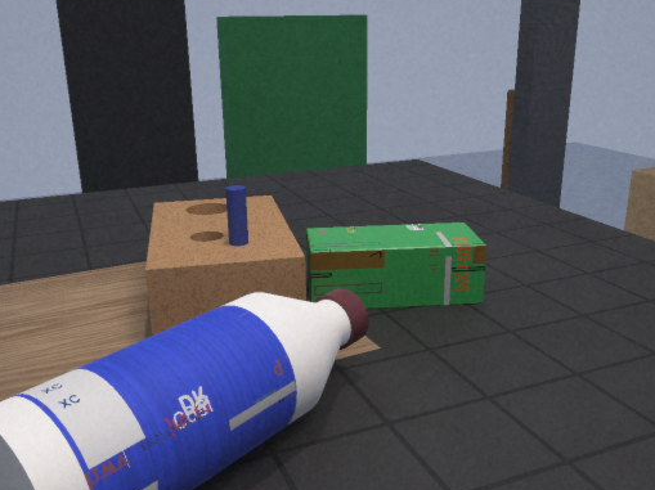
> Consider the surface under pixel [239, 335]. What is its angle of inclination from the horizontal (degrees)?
Around 27 deg
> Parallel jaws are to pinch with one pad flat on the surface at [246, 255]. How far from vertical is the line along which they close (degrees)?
Around 2 deg
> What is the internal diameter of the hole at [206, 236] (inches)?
Around 0.8 inches
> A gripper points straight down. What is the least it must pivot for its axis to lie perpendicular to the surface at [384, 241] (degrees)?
Around 0 deg
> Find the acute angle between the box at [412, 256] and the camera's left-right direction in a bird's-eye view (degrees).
Around 5 deg
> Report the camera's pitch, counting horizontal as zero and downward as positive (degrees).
Around 18 deg
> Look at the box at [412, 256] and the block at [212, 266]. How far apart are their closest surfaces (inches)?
Around 0.4 inches
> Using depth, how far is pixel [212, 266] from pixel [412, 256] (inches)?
Around 5.2 inches
